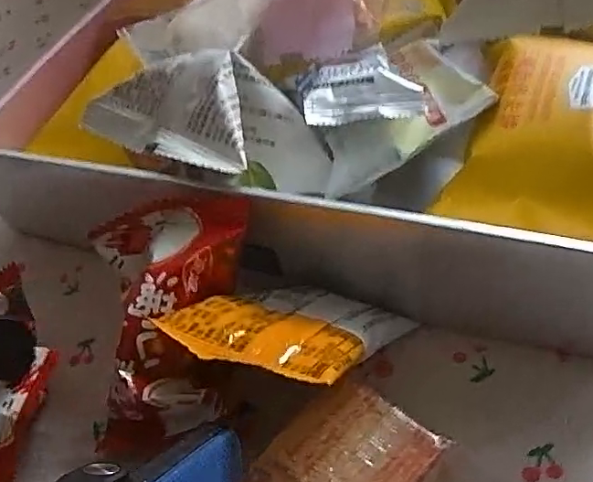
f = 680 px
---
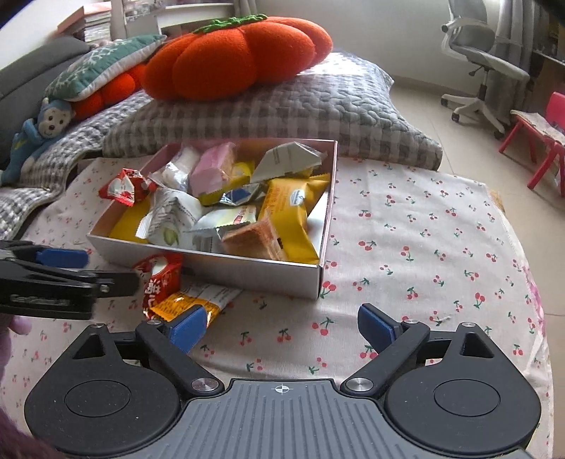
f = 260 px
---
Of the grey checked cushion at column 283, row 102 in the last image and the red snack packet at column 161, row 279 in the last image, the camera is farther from the grey checked cushion.
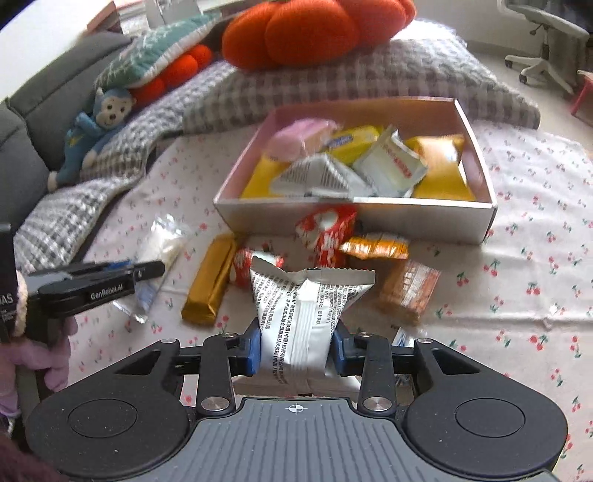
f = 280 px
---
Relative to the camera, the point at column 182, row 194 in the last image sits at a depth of 37.7 centimeters.
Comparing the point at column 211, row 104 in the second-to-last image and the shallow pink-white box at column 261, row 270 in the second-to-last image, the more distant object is the point at column 211, row 104 in the second-to-last image.
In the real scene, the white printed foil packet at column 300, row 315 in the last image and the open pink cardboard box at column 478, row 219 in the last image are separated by 16.2 centimeters, point to point.
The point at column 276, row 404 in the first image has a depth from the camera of 18.7 centimeters.
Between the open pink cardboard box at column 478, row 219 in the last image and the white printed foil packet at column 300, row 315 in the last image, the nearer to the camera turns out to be the white printed foil packet.
